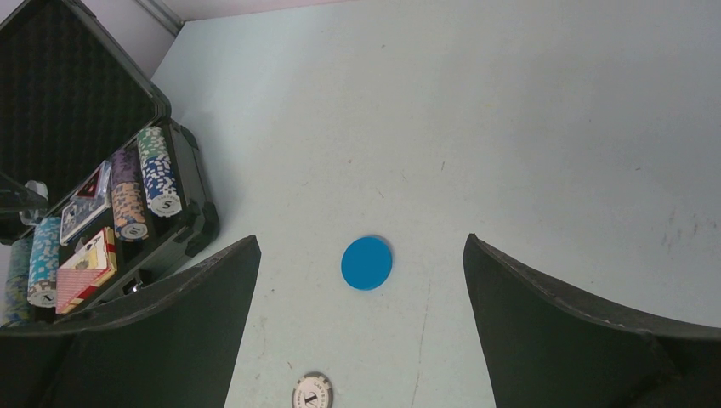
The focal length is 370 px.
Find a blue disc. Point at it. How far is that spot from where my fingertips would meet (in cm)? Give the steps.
Where the fingertips would meet: at (359, 245), depth ≈ 14.9 cm
Blue disc: at (366, 263), depth ≈ 34.2 cm
Ahead = object depth - fingertip depth = 34.2 - 14.9 = 19.3 cm
Right of the fingertips ≈ 0.5 cm
Down from the fingertips ≈ 3.8 cm
Distance = sqrt(ahead^2 + right^2 + down^2) = sqrt(19.3^2 + 0.5^2 + 3.8^2) = 19.7 cm
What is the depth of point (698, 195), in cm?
25.3
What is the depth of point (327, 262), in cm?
36.3
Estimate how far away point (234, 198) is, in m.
0.460
